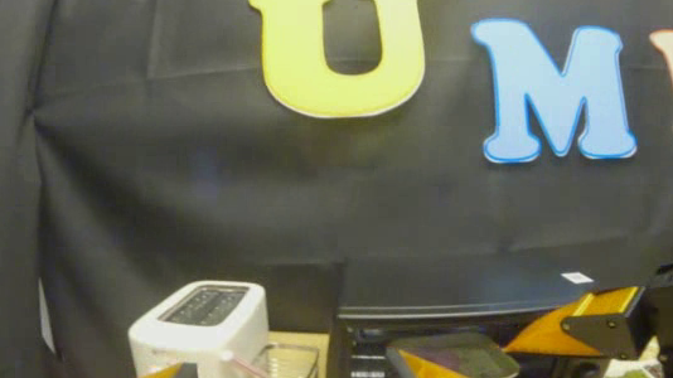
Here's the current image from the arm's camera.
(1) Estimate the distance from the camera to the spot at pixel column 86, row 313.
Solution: approx. 29.5 inches
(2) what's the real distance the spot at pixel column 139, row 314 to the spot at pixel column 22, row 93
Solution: approx. 23.5 inches
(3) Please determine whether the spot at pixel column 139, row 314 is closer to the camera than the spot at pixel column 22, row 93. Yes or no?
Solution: no
